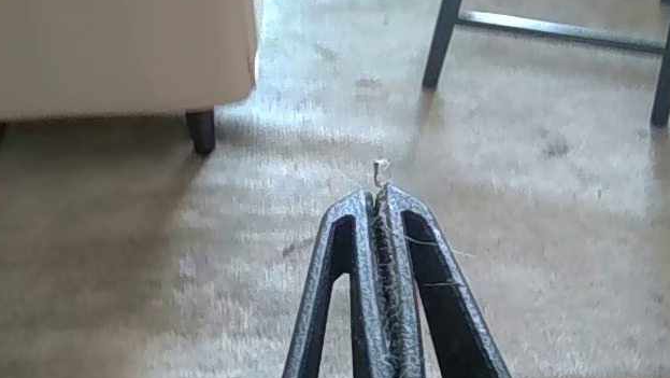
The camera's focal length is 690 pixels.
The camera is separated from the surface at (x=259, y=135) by 1126 mm.
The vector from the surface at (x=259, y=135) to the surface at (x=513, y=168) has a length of 401 mm.
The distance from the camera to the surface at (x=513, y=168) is 1064 mm.
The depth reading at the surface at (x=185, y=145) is 1113 mm.
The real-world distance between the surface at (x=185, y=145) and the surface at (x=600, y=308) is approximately 660 mm.
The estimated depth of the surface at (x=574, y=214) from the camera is 997 mm.
